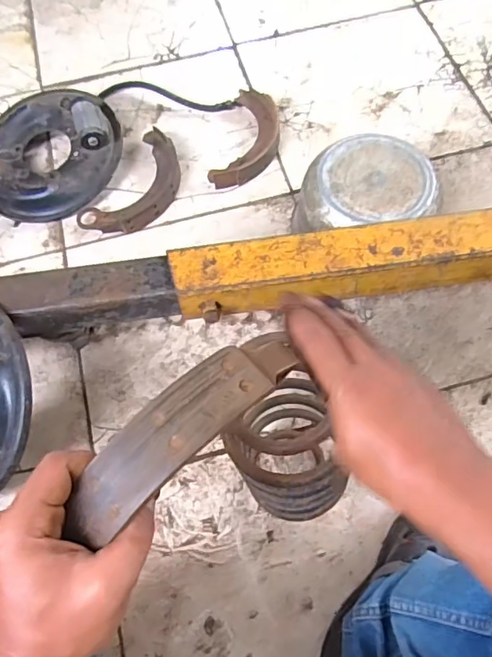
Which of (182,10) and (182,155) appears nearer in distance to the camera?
(182,155)

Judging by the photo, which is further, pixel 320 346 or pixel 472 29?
pixel 472 29

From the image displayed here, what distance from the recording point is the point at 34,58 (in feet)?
3.485

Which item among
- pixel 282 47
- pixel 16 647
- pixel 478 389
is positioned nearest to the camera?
pixel 16 647

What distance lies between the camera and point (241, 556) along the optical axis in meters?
0.675

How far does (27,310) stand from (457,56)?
93.0 cm

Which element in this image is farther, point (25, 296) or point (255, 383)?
point (25, 296)

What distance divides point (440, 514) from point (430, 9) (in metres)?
1.133

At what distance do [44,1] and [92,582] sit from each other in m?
1.267

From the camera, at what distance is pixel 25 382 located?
2.029 ft

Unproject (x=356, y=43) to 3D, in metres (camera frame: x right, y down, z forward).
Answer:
(0.221, -0.568, 1.046)

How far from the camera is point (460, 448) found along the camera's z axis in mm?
280

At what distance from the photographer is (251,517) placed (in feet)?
2.283

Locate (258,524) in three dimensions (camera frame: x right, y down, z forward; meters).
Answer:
(0.017, 0.258, 0.692)

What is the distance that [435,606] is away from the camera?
450 mm

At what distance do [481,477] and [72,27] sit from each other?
1.197 m

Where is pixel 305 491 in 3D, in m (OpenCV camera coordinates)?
(0.059, 0.161, 0.518)

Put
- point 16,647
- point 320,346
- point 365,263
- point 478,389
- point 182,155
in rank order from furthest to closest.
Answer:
point 182,155, point 478,389, point 365,263, point 320,346, point 16,647

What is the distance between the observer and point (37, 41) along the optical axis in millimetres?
1089

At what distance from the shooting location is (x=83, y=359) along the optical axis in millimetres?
796

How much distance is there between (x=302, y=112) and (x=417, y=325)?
467 millimetres

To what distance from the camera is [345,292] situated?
2.251ft

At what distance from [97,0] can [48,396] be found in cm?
88.7
